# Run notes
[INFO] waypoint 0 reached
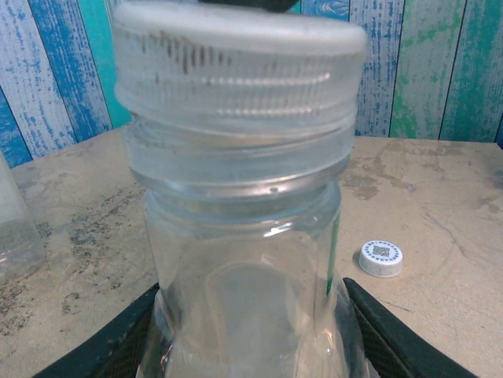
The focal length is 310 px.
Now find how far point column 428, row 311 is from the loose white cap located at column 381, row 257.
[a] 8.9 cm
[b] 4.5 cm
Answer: b
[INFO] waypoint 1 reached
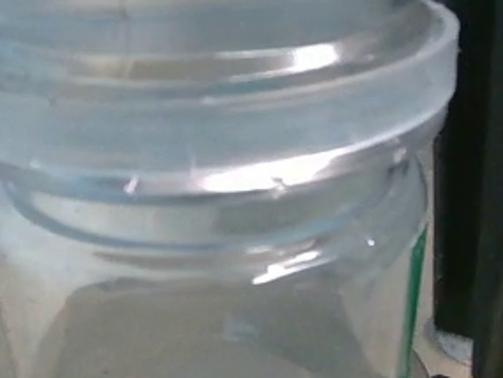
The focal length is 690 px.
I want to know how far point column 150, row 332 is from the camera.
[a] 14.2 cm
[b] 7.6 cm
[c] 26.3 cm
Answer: b
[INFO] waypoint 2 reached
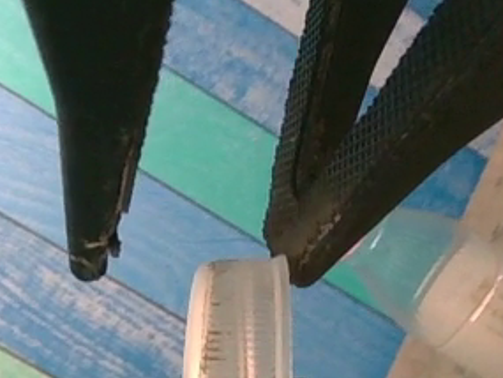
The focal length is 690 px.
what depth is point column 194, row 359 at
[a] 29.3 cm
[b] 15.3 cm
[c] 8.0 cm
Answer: c
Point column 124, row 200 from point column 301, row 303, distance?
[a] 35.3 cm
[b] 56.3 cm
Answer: b
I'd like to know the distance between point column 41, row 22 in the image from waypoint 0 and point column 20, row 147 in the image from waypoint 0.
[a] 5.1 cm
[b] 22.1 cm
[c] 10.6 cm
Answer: b
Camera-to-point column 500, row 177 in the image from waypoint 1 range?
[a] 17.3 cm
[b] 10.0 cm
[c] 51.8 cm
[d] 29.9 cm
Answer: b
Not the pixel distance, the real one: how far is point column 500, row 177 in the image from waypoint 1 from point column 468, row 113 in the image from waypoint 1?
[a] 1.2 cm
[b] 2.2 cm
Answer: b
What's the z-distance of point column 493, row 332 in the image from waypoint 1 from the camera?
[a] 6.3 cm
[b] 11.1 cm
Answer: b
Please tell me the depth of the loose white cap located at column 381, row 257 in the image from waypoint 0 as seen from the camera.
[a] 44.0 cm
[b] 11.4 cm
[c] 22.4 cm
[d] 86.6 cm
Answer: c
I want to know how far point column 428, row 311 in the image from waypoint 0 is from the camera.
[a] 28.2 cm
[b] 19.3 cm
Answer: b
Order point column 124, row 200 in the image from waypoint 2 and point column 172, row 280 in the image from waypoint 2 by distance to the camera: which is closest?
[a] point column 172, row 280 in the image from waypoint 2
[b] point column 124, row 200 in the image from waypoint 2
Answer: b
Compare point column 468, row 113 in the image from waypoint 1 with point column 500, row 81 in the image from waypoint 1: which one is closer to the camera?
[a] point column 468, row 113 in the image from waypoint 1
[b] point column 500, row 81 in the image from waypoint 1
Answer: b
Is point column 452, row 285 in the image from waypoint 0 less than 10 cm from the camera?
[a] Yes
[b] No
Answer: b
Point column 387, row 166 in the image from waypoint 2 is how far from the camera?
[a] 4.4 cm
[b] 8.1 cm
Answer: b
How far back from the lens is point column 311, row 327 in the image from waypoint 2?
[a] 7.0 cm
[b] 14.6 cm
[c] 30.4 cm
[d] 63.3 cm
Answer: d
